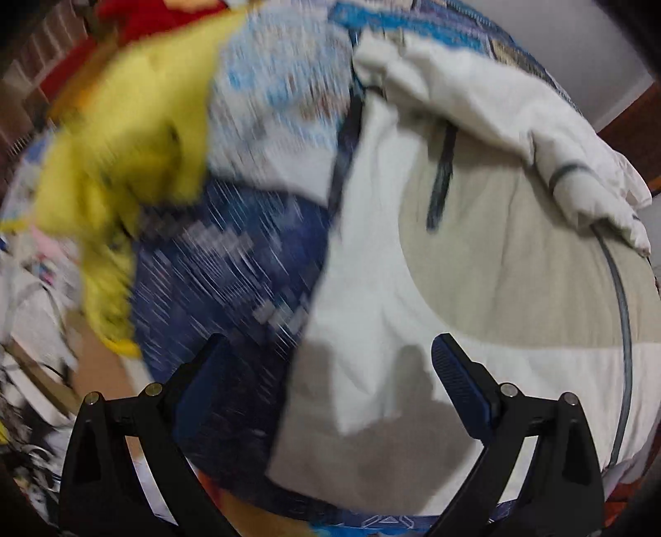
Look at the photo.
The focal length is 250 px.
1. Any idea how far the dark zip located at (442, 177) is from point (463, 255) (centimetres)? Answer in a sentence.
A string stretched from the dark zip located at (442, 177) to point (463, 255) would measure 6.5 centimeters.
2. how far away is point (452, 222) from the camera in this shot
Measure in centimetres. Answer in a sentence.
The camera sees point (452, 222) at a depth of 17.4 centimeters.
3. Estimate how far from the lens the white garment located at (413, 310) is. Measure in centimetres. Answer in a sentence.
The estimated depth of the white garment located at (413, 310) from the camera is 15.4 centimeters.
